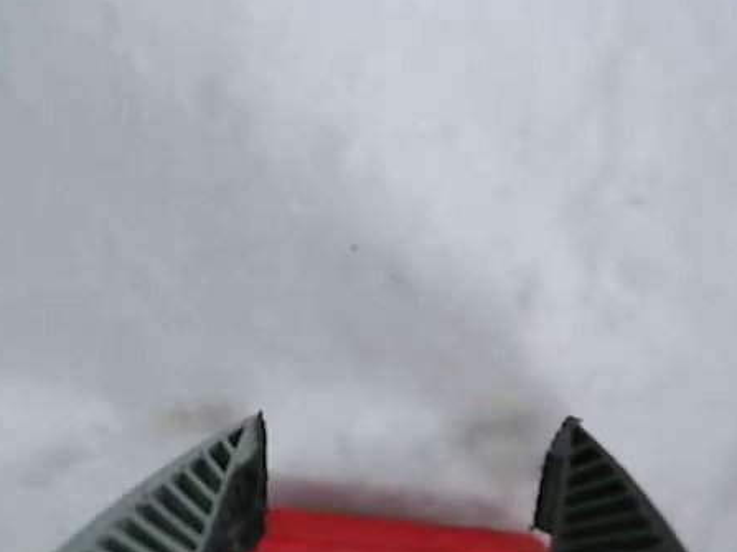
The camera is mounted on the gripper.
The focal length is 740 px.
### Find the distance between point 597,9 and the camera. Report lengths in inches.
approximately 4.3 inches

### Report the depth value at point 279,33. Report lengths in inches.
approximately 4.2 inches

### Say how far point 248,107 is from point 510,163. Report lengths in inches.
approximately 1.6 inches

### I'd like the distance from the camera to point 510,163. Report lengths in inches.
approximately 4.5 inches

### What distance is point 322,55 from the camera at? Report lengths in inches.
approximately 4.3 inches

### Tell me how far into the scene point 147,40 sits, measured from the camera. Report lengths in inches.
approximately 4.2 inches

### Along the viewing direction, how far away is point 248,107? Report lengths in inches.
approximately 4.3 inches

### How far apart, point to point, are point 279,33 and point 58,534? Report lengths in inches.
approximately 3.5 inches

